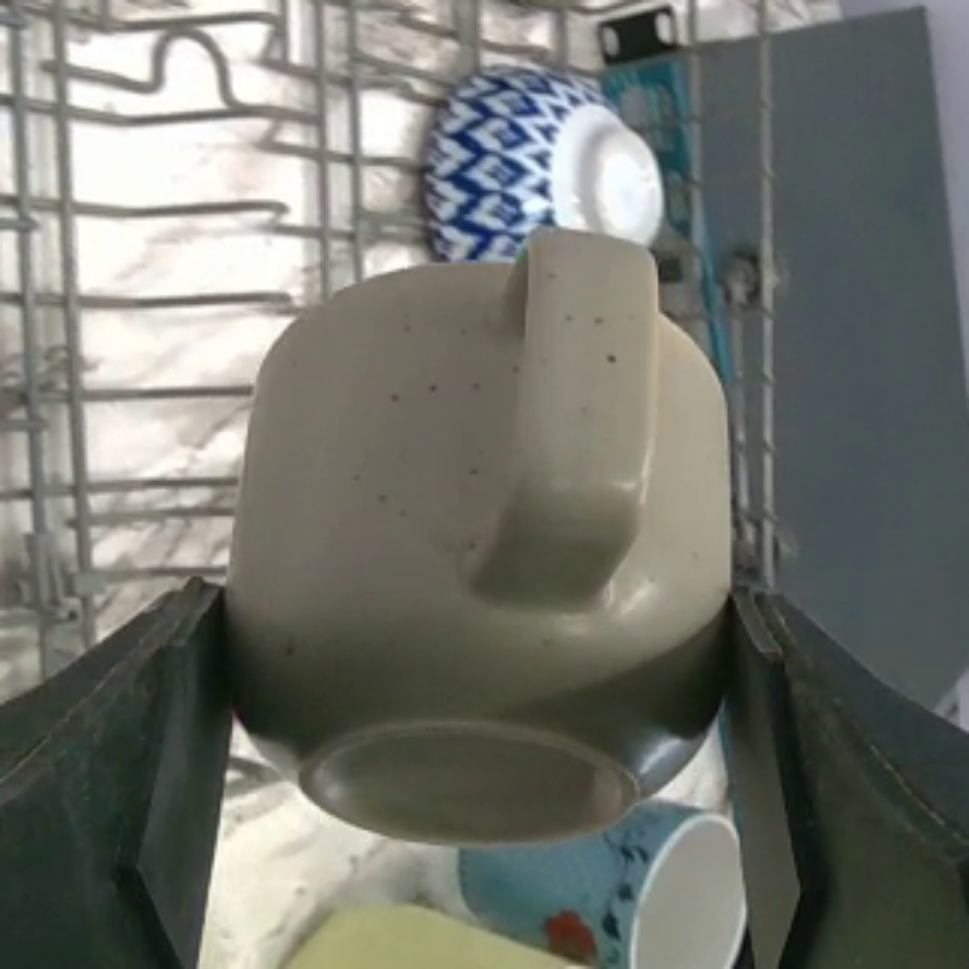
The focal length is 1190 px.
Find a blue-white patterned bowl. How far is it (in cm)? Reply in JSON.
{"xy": [529, 152], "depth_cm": 45.5}
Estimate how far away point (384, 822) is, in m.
0.145
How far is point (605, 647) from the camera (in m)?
0.124
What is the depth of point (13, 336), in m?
0.357
